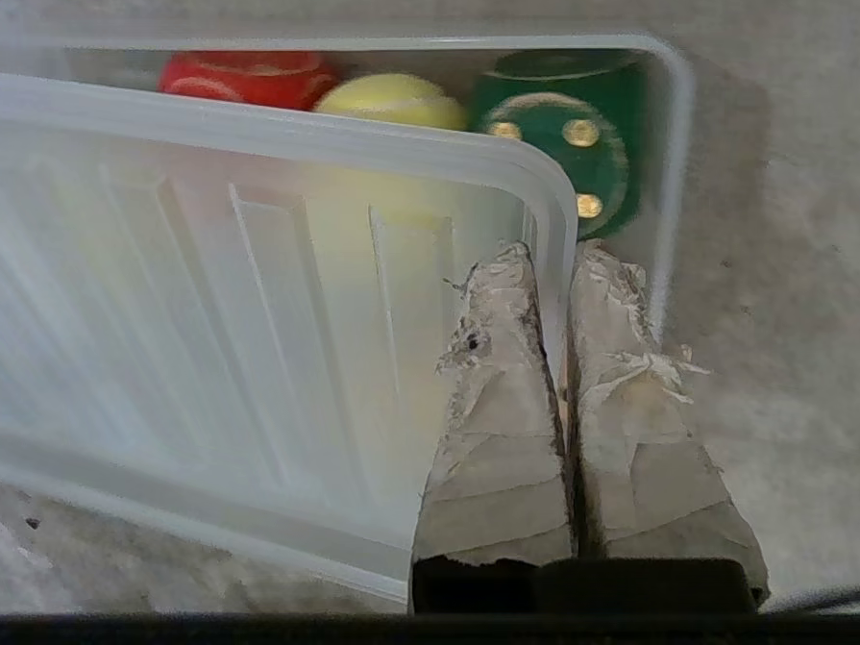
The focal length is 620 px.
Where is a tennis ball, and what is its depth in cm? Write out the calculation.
Location: (393, 100)
Edges: (333, 89), (460, 106)
Span in pixels = √((460 - 333)² + (106 - 89)²) = 128 px
Physical span ≈ 4.0 cm
Depth = focal length × physical span / span in pixels = 620 × 4.0 / 128 = 19.4 cm
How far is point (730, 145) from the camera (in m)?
0.206
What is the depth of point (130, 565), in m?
0.476
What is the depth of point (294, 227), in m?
0.176
